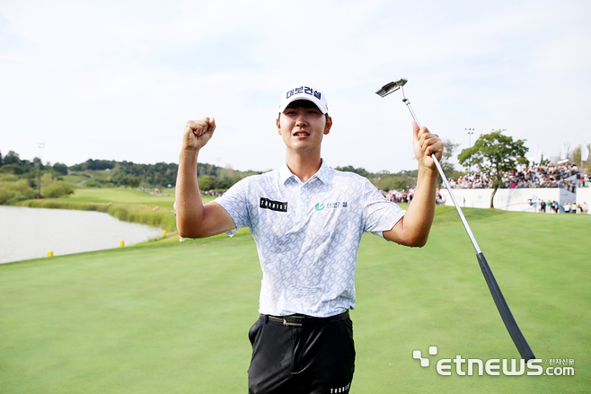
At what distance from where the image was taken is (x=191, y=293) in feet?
23.8

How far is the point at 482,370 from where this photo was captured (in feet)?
13.8

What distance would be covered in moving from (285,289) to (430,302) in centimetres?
526

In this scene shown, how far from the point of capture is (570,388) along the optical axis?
12.3ft

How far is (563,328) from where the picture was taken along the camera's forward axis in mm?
5256

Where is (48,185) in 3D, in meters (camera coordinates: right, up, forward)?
(-50.15, 2.37, 78.92)

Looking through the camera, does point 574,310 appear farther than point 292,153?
Yes

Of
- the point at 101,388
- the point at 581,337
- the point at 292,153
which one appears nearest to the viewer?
the point at 292,153

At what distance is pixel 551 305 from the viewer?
6.22 meters

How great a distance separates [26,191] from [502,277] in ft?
288

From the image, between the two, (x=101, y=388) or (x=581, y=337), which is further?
(x=581, y=337)

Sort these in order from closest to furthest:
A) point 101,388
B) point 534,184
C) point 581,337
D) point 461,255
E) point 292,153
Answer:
point 292,153
point 101,388
point 581,337
point 461,255
point 534,184

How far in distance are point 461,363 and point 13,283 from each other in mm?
8528

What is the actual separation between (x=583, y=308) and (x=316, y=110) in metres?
6.27

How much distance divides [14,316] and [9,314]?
16 centimetres

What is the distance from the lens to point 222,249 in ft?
41.6

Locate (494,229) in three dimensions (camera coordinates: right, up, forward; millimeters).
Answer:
(7654, -1245, 14986)

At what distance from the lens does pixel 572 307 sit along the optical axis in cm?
611

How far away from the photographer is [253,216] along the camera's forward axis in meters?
2.10

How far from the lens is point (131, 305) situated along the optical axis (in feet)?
21.5

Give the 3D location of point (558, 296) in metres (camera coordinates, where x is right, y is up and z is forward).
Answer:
(4.49, -1.71, 6.68)

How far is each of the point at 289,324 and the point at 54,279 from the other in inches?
333

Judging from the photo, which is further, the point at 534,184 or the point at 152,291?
the point at 534,184
